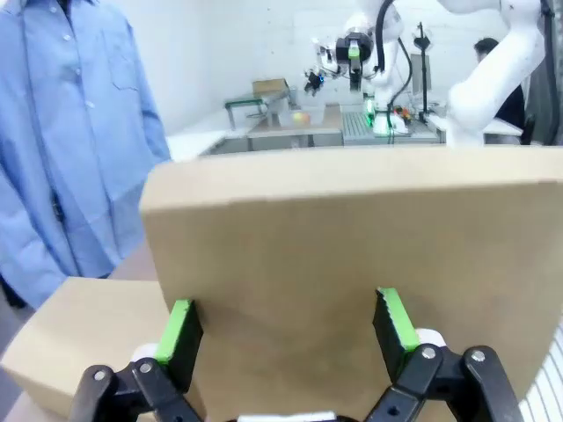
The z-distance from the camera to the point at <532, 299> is 13.3 centimeters.
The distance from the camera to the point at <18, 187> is 38.3 centimeters.
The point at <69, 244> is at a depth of 48.2 centimeters.
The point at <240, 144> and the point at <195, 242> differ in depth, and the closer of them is the point at <195, 242>.
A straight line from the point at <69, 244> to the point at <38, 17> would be 41.7 centimeters long.
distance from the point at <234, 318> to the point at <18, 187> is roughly 47.8 centimeters
